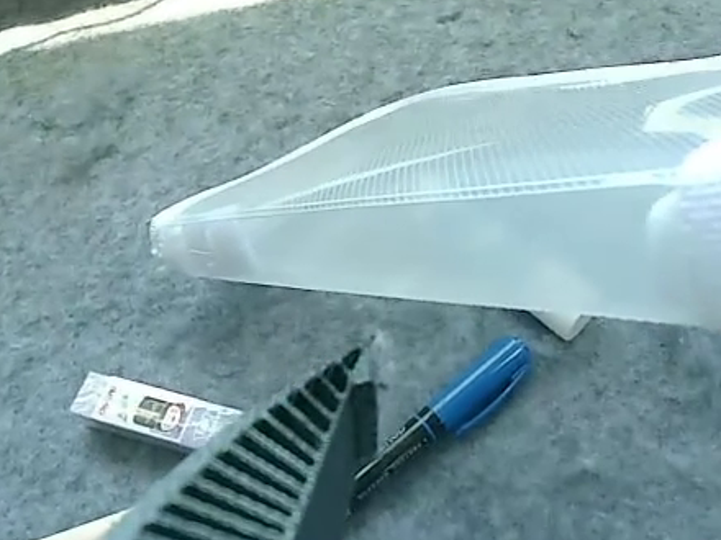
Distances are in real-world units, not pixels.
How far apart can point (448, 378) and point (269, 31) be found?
212 mm

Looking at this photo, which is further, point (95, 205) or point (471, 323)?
point (95, 205)

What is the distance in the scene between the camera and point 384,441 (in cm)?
26.2

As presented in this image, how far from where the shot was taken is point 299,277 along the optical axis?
22.7cm

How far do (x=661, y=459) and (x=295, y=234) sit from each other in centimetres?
14.1

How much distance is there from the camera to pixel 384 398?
0.27 metres

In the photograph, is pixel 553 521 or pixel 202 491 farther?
pixel 553 521

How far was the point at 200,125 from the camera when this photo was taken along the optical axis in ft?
1.16

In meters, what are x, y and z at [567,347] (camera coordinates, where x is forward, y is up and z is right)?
(0.269, -0.028, 0.076)

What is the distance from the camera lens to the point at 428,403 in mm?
257

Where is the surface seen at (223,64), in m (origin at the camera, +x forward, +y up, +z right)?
(0.372, 0.103, -0.068)

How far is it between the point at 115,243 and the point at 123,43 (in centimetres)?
12.6

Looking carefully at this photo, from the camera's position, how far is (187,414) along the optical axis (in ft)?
0.86

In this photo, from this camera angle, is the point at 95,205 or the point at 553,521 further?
the point at 95,205

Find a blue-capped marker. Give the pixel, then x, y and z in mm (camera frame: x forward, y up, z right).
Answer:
[448,405], at (254, -46, 30)

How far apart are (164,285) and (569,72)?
0.20m

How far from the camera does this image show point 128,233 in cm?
32.6

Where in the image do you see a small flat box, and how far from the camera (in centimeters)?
(153, 409), 26.5 centimeters

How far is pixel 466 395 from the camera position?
0.837 feet
